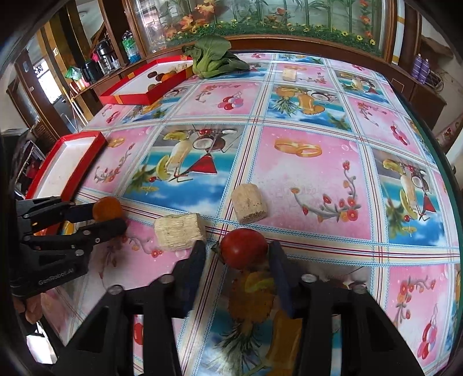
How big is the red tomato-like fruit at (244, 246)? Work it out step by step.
Physical size: about 3.1 cm
Edge pixels: (221, 256), (265, 238)
Size in pixels = sqrt((265 - 221)^2 + (256 - 238)^2) = 48 px
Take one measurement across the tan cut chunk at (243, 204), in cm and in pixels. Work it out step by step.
Physical size: about 2.4 cm
Edge pixels: (233, 208), (262, 197)
Size in pixels = sqrt((262 - 233)^2 + (208 - 197)^2) = 31 px
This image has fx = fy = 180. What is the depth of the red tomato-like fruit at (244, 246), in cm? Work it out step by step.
Depth = focal length * physical size / size in pixels = 180 * 3.1 / 48 = 11.6 cm
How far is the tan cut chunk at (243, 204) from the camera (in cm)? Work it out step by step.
Depth = focal length * physical size / size in pixels = 180 * 2.4 / 31 = 13.9 cm
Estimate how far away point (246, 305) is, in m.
0.114
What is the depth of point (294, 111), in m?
0.220
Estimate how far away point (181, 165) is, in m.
0.191
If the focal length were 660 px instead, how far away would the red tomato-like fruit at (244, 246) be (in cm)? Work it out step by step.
Depth = focal length * physical size / size in pixels = 660 * 3.1 / 48 = 42.6 cm
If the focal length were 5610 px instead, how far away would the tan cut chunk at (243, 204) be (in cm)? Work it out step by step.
Depth = focal length * physical size / size in pixels = 5610 * 2.4 / 31 = 434.3 cm
